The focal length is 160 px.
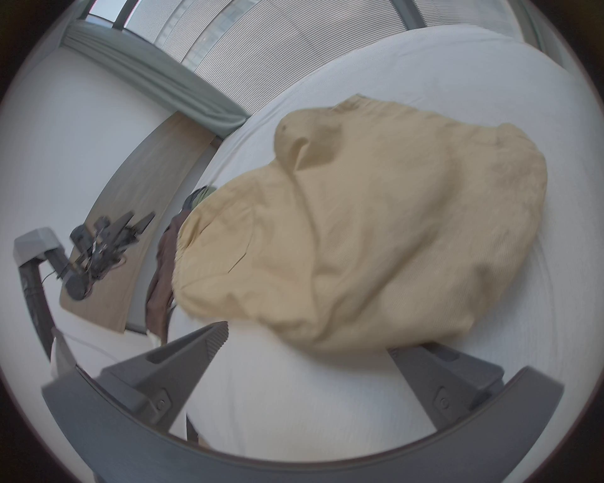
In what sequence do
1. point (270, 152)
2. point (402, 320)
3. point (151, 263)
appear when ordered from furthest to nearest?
point (151, 263), point (270, 152), point (402, 320)

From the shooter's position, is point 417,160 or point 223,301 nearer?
point 417,160

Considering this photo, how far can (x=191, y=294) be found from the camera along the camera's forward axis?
0.181 metres

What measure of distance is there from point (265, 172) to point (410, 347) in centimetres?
25.3

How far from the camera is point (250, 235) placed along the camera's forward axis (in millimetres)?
198

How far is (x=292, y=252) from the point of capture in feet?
0.493

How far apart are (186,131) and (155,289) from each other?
116.3 cm

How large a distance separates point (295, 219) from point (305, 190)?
35 mm

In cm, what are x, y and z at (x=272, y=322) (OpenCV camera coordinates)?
(-2.1, 5.8, 11.1)

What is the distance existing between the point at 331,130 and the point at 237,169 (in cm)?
33.1

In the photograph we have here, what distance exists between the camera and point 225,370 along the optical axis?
139mm

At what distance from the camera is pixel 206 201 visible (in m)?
0.266

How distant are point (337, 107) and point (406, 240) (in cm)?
21.4

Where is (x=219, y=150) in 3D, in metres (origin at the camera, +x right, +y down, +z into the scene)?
(-0.537, -0.607, 0.921)

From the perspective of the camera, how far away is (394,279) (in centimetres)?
8.4

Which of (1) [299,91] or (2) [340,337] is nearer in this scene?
(2) [340,337]

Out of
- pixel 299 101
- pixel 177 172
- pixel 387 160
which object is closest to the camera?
pixel 387 160

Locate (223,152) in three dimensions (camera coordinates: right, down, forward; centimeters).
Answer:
(-41.9, -48.3, 75.9)

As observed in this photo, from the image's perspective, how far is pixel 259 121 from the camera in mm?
585

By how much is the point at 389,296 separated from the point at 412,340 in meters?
0.026

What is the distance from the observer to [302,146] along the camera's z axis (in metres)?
0.162

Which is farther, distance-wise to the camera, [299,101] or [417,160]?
[299,101]

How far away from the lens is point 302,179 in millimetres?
151
